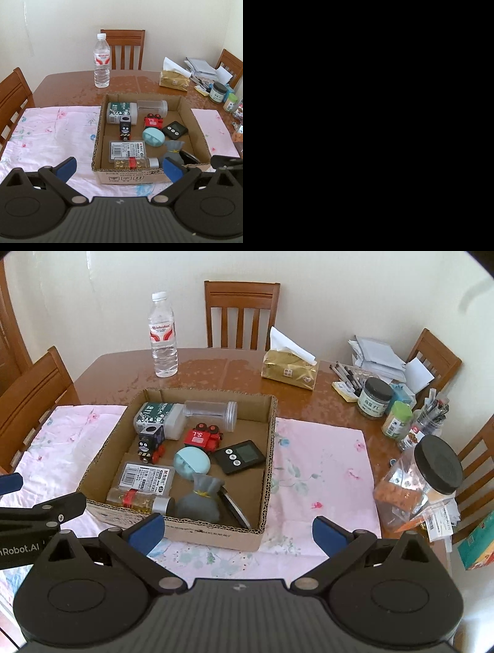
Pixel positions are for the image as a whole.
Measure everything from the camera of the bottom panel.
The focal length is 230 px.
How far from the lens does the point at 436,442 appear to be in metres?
0.24

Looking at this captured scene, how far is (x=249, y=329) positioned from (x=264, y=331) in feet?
0.27

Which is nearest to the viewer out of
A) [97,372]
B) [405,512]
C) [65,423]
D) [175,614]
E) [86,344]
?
[175,614]

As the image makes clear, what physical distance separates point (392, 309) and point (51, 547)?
1526mm

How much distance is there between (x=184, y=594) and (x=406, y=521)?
344 mm

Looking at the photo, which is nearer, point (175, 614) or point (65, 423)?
point (175, 614)

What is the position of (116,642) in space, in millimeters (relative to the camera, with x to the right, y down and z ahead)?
(-25, 37, 31)

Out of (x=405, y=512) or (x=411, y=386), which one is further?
(x=411, y=386)

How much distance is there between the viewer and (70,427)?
42.3 cm

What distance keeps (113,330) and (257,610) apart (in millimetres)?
1614

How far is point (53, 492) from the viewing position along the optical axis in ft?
1.06

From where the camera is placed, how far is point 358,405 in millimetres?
475

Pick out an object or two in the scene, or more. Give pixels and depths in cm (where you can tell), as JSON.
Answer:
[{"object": "pink floral cloth", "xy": [321, 474], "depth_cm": 37.0}, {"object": "black-lidded plastic jar", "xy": [432, 476], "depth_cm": 21.2}, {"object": "gold tissue pack", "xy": [290, 370], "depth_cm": 49.2}, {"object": "grey pouch", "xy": [200, 503], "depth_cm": 27.9}, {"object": "water bottle", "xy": [163, 336]}, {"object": "red toy train", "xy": [202, 437], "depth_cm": 35.7}]

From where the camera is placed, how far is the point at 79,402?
487 mm

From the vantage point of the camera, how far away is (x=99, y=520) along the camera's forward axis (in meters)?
0.29

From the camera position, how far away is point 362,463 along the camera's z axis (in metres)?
0.39

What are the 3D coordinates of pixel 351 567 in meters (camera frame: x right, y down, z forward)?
(0.037, 0.034, 0.064)

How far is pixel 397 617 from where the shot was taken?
0.116ft
